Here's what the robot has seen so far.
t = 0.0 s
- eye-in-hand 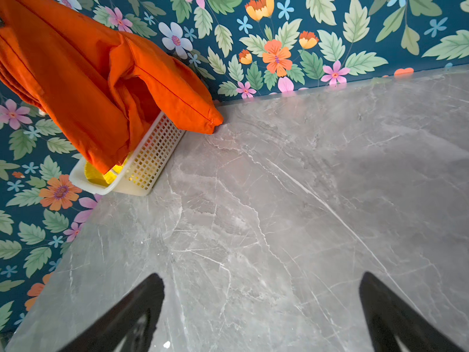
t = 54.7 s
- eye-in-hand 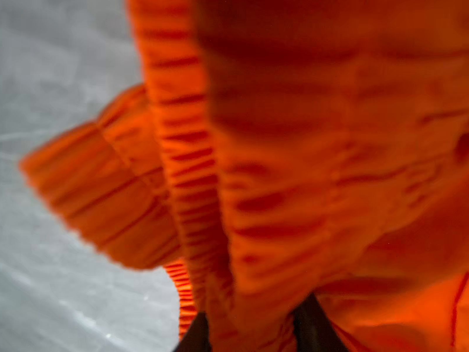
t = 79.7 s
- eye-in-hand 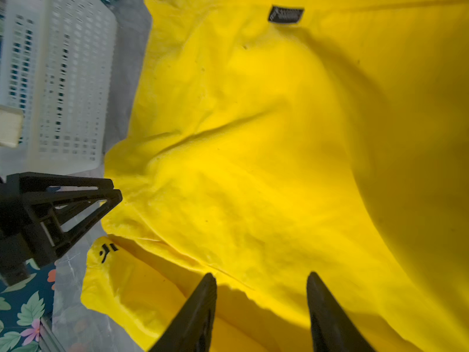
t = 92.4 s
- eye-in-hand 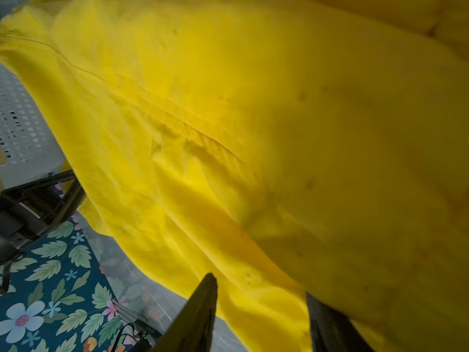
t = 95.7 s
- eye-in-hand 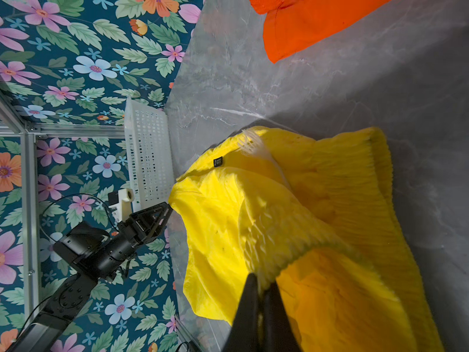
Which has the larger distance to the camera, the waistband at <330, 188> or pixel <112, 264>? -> pixel <112, 264>
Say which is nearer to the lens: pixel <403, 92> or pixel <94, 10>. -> pixel <403, 92>
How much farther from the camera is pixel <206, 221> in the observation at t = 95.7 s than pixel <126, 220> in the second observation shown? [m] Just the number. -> 0.239
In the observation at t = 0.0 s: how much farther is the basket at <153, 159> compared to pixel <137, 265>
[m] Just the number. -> 0.080
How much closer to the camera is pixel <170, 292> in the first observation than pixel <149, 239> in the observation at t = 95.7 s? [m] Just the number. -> 0.117
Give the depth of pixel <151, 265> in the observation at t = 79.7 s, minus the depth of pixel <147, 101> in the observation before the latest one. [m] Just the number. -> 0.183
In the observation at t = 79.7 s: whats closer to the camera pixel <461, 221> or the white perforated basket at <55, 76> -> pixel <461, 221>
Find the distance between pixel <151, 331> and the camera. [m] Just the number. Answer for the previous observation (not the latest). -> 0.502
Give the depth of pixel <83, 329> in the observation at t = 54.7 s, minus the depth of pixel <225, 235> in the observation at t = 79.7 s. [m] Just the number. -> -0.087
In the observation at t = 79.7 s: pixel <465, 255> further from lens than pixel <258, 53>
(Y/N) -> N
